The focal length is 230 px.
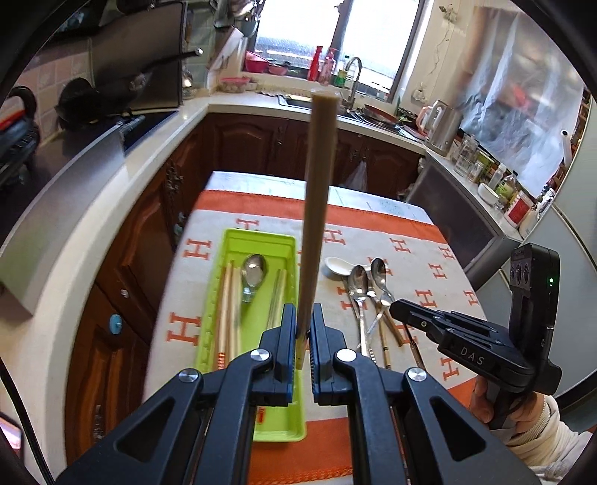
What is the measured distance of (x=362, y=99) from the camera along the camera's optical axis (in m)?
1.241

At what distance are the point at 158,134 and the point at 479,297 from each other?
3.997 ft

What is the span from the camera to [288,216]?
1.586ft

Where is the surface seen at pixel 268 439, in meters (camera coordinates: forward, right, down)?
(0.171, -0.029, 0.185)

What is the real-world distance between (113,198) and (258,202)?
30.7 centimetres

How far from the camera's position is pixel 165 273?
1.952 feet

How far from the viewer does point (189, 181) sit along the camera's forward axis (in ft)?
2.512

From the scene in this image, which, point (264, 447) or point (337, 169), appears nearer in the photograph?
point (264, 447)

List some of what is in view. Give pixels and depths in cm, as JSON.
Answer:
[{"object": "green tray", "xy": [261, 238], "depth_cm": 37.3}, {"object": "wooden chopstick", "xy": [317, 208], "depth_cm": 5.9}, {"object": "orange-and-cream cloth", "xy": [410, 253], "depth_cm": 49.6}]

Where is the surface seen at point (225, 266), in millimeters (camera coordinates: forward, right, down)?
(357, -114, 22)

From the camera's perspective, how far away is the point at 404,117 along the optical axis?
1083 mm

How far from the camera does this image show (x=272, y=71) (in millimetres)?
1093

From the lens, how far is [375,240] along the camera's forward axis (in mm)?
496

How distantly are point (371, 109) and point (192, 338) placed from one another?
1.314 metres

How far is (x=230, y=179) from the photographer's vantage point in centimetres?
54.6

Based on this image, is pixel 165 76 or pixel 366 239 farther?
pixel 165 76

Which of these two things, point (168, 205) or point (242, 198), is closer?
point (242, 198)

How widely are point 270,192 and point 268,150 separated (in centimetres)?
51.5
